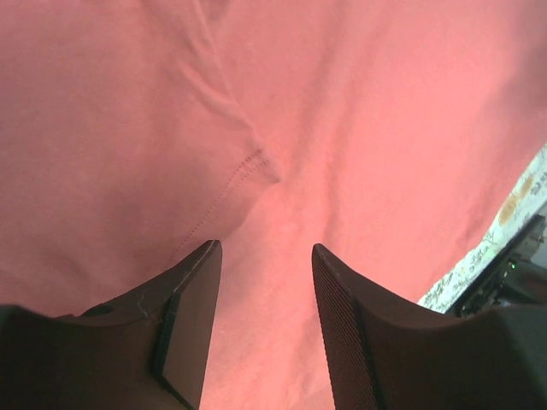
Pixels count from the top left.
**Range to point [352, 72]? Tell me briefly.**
The camera is separated from point [352, 72] by 18.7 centimeters.

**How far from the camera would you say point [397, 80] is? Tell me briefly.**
Seen from the camera, point [397, 80] lies at a depth of 21.0 centimeters.

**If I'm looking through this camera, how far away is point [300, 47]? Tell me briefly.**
From the viewpoint of this photo, point [300, 47] is 16.2 centimeters away.

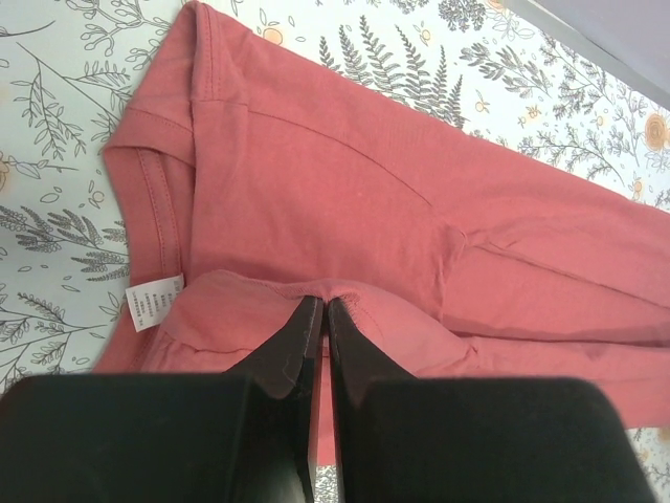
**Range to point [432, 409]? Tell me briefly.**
The camera is separated from point [432, 409] by 3.2 centimeters.

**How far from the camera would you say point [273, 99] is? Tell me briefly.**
Seen from the camera, point [273, 99] lies at a depth of 25.6 centimeters.

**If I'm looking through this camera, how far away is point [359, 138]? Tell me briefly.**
From the viewpoint of this photo, point [359, 138] is 29.0 centimeters away.

